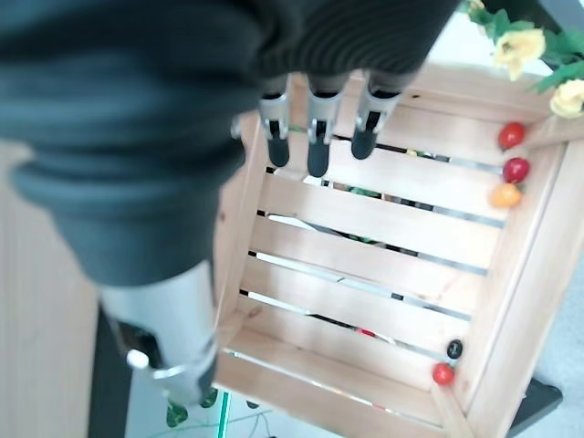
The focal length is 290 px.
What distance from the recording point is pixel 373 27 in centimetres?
6.5

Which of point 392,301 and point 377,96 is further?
point 392,301

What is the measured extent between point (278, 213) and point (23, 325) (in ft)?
1.070

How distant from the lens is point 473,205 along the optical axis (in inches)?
13.36

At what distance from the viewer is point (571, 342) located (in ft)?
1.509

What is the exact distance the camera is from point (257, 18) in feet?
0.160

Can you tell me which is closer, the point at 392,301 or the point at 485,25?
the point at 485,25

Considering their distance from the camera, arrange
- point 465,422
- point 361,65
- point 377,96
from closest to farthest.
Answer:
point 361,65 < point 377,96 < point 465,422

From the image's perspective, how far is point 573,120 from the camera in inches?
9.35

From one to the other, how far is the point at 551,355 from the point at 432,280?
30.8 centimetres

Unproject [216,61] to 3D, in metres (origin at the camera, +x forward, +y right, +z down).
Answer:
(0.047, -0.010, -0.028)

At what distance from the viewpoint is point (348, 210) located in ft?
1.233

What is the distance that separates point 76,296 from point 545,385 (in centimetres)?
66.9

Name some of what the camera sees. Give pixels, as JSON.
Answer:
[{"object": "bottom crate", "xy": [511, 302]}]

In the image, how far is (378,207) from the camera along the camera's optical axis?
36.7cm

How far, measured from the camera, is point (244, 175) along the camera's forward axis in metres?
0.344

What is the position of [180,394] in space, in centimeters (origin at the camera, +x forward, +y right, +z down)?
(7.9, -2.6, 4.4)

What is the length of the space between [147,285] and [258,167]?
1.073ft
